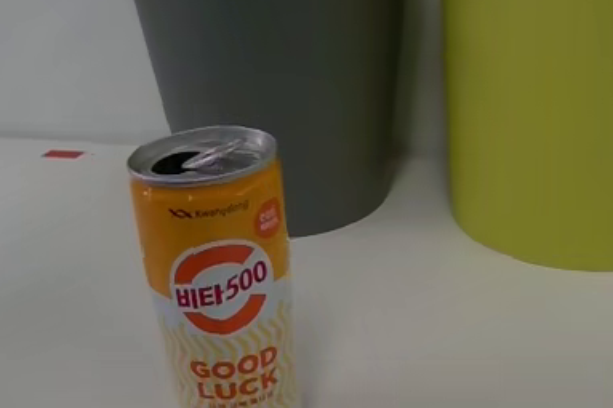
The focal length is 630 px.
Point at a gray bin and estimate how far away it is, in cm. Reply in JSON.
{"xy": [280, 26], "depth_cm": 36.3}
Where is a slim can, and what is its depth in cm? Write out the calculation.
Position in the image: (223, 298)
Edges: (157, 311), (288, 292)
Size in pixels = √((288 − 157)² + (311 − 292)²) = 132 px
Actual size ≈ 4.8 cm
Depth = focal length × actual size ÷ size in pixels = 630 × 4.8 ÷ 132 = 22.9 cm
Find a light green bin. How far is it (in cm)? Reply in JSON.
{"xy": [549, 32], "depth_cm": 30.7}
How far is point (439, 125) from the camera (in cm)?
54.2
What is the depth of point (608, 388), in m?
0.283
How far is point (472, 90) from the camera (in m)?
0.360
